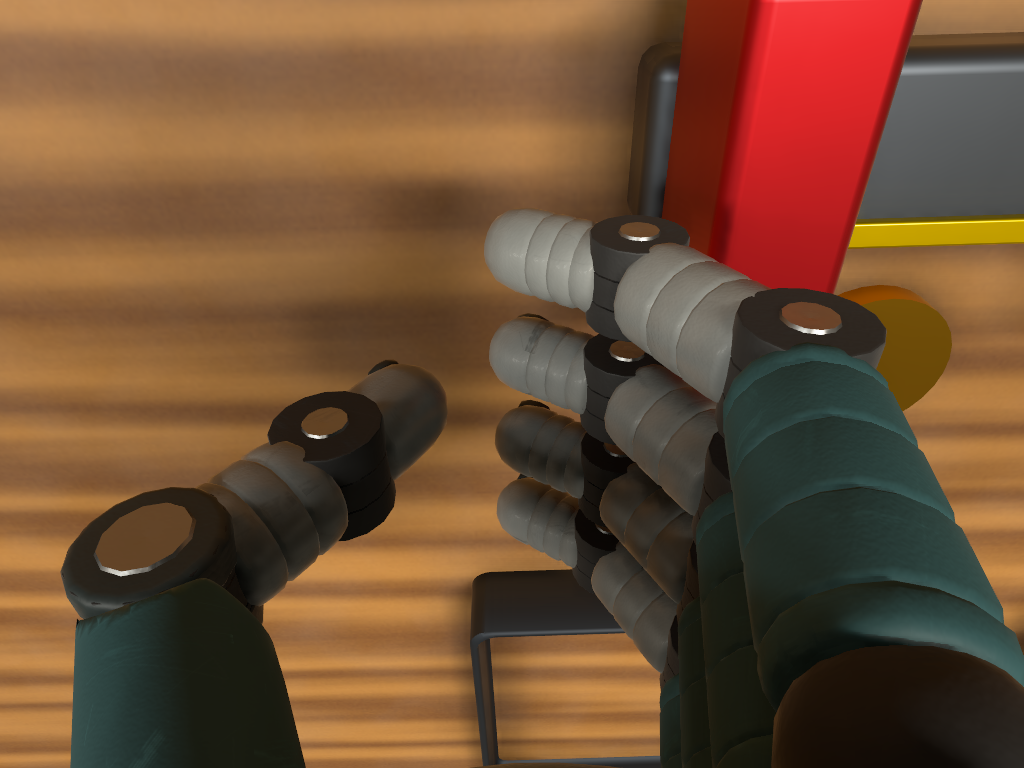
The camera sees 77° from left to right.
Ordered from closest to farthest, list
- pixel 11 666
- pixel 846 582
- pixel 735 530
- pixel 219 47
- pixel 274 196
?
pixel 846 582
pixel 735 530
pixel 219 47
pixel 274 196
pixel 11 666

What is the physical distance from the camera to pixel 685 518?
0.115 meters

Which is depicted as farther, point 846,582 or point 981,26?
point 981,26

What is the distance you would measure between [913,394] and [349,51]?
0.224m

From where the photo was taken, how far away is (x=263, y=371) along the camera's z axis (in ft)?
0.783

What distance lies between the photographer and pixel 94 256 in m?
0.211

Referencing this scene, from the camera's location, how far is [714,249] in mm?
137

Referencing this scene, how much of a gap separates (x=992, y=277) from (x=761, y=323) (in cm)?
19.8

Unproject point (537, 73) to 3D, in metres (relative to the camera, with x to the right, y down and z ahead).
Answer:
(0.007, -0.087, 0.181)

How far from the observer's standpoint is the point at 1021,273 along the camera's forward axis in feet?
0.726

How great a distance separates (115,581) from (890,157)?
0.199 m

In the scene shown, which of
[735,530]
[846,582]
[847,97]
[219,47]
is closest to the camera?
[846,582]

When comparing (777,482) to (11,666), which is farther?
(11,666)

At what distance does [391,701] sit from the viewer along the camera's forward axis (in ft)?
1.236

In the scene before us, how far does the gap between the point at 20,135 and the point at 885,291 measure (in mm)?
275

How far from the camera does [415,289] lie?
8.67 inches

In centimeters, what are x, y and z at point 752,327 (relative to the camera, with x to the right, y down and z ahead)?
(2.9, -0.7, 7.9)

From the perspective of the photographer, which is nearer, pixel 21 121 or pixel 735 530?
pixel 735 530

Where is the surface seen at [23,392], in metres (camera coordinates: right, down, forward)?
(-0.183, 0.003, 0.242)

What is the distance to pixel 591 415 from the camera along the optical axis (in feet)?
0.398

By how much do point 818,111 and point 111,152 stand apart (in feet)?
0.626

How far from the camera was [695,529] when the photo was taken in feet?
0.337

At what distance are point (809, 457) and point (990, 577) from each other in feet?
1.130
